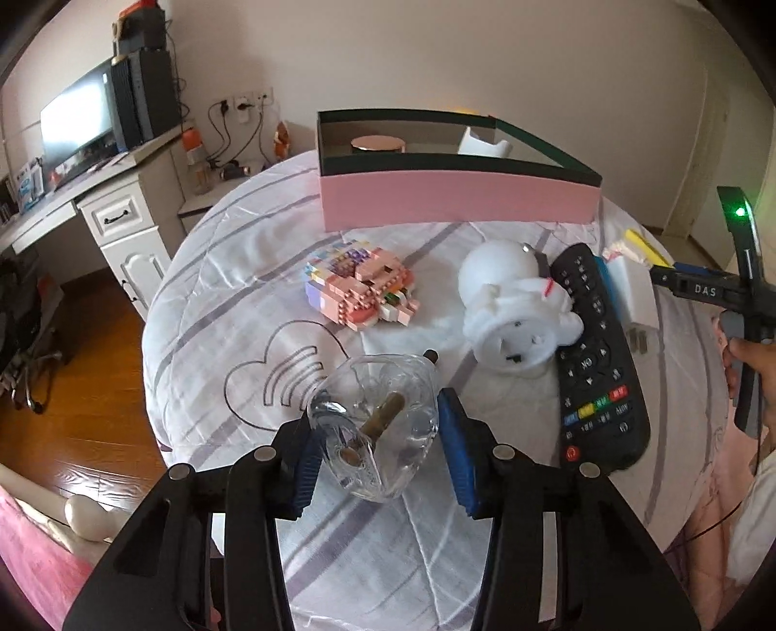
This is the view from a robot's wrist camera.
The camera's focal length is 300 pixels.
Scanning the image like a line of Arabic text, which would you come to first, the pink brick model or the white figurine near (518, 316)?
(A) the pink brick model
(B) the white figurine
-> (B)
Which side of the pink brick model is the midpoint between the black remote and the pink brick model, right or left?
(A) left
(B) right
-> (B)
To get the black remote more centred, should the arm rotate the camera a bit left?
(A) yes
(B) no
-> (B)
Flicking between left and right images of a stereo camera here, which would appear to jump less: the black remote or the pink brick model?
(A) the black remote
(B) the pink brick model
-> (B)
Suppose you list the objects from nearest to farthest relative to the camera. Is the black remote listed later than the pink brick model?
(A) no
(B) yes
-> (A)
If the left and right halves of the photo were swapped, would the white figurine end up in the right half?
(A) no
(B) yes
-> (A)
